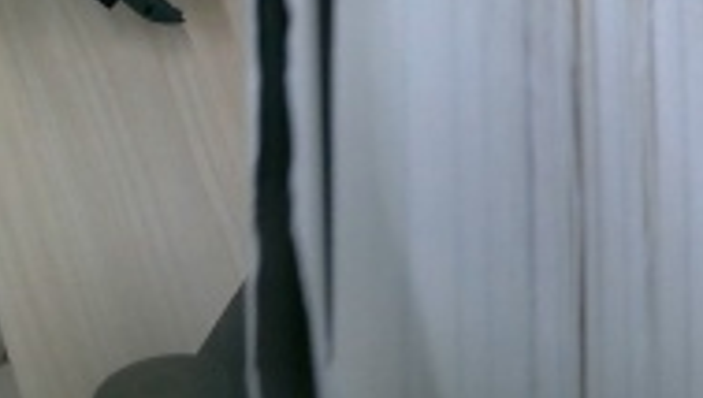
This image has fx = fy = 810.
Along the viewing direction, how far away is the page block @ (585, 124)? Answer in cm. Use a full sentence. Seen from the camera, the page block @ (585, 124) lies at a depth of 6.5 centimetres.
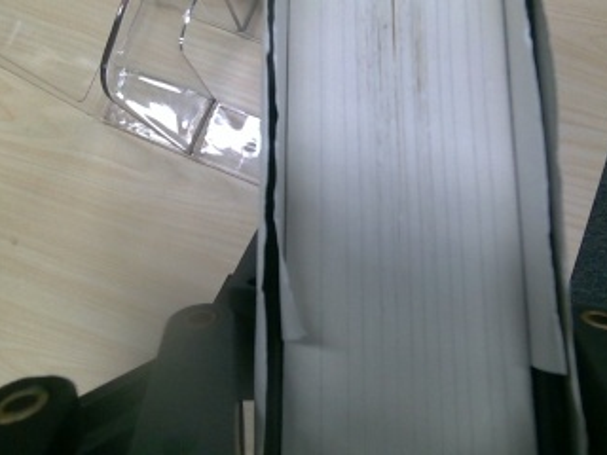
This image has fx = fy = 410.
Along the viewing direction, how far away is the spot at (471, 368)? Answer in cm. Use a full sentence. Seen from the camera, the spot at (471, 368) lies at a depth of 6.5 centimetres.
